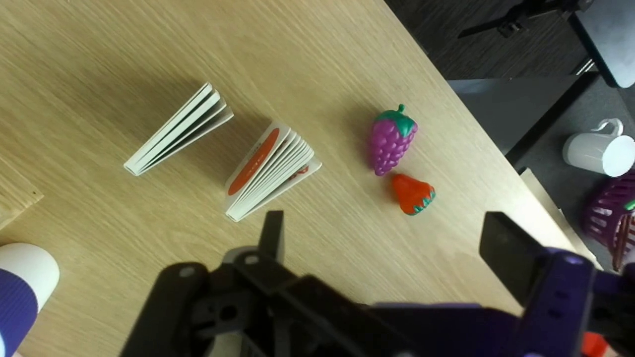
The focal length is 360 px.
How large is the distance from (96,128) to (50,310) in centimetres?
20.6

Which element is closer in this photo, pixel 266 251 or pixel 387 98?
pixel 266 251

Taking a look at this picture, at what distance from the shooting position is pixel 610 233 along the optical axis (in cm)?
69.8

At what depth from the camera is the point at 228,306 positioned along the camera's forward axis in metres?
0.11

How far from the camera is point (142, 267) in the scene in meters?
0.40

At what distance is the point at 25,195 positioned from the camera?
34.8 centimetres

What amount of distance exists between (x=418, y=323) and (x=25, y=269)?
39.7cm

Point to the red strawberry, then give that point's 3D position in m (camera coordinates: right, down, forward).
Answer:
[411,193], at (0.111, 0.015, 0.429)

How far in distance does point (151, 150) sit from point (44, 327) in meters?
0.27

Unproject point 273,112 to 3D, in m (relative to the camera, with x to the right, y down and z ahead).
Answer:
(-0.048, -0.074, 0.395)

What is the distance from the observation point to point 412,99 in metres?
0.43

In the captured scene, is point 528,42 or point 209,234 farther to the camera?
point 528,42

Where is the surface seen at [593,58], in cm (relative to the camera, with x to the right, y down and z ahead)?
(37.3, -16.6, 49.4)

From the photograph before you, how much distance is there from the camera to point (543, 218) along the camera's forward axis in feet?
1.72

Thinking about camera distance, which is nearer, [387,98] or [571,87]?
[387,98]

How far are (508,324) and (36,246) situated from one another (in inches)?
17.25

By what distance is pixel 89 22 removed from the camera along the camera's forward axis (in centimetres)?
33.3

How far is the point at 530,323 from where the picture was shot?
0.08 m

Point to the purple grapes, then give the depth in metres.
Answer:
(391, 143), 0.392 metres
